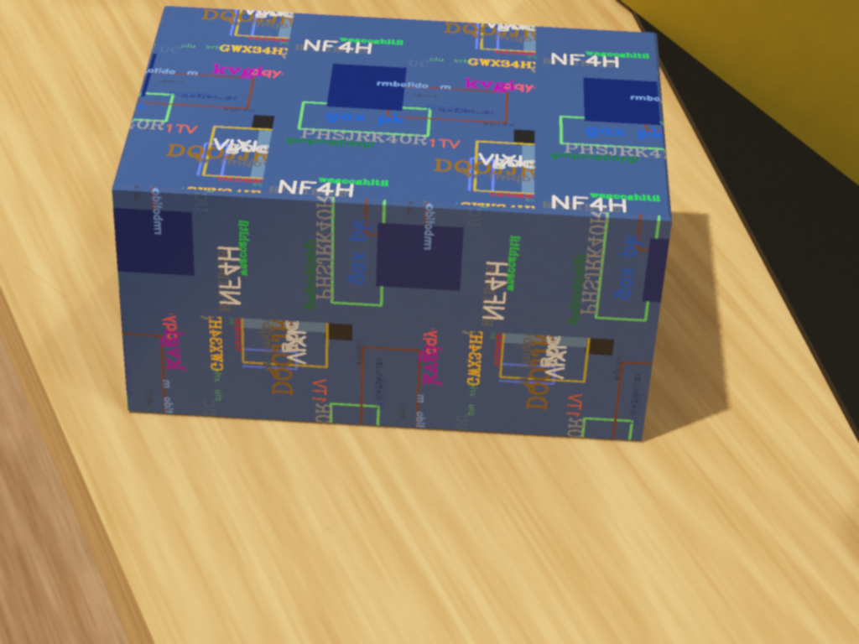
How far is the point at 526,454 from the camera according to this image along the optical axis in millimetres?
477

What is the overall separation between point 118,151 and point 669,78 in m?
0.163

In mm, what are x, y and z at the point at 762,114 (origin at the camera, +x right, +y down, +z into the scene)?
(96, -60, 590)

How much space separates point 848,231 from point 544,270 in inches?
5.10

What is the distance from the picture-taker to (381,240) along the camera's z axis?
1.469 feet

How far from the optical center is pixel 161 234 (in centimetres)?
45.0

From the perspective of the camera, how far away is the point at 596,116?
471mm

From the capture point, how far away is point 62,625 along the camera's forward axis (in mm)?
1390

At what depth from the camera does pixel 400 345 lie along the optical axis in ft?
1.529

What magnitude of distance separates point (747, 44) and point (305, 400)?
191 millimetres

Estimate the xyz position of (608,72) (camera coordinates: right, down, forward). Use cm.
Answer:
(4.3, -5.9, 48.6)

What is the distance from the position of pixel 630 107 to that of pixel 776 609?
0.393 ft

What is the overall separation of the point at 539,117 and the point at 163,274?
0.093 metres

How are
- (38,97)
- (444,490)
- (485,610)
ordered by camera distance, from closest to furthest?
(485,610)
(444,490)
(38,97)

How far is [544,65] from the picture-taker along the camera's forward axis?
1.599ft

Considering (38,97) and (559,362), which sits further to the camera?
(38,97)

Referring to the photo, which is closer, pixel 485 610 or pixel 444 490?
pixel 485 610

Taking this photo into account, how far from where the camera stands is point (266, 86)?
0.476 meters

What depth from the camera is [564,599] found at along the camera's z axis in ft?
1.448

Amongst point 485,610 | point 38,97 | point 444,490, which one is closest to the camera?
point 485,610

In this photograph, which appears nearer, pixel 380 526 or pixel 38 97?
pixel 380 526

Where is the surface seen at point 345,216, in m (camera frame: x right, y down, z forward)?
(-0.018, -0.023, 0.444)

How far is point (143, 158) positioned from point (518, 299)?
0.089 m
